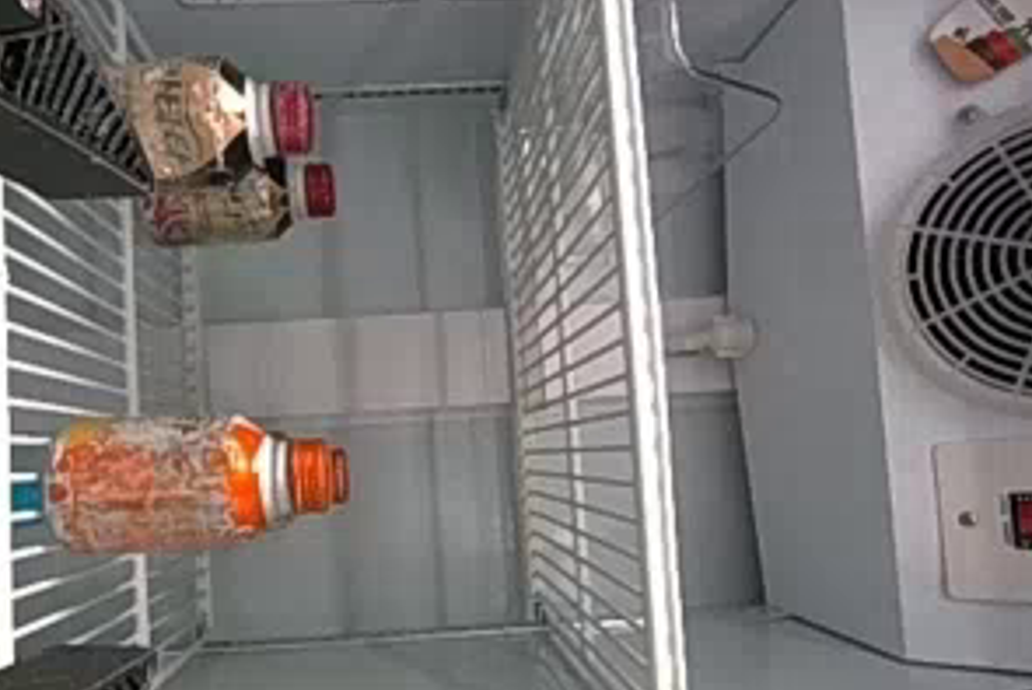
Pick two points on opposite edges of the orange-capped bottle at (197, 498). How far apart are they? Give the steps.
True size: about 6.0 cm
Edge pixels: (197, 422), (197, 548)
Apparent size = 548 - 422 = 126 px
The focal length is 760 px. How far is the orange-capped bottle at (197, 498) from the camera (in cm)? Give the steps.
Distance from the camera = focal length * true size / apparent size = 760 * 6.0 / 126 = 36.2 cm
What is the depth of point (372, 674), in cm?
53.0
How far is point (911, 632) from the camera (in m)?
0.469
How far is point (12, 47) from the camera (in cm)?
13.0
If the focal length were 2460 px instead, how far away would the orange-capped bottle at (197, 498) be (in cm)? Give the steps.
Distance from the camera = focal length * true size / apparent size = 2460 * 6.0 / 126 = 117.1 cm
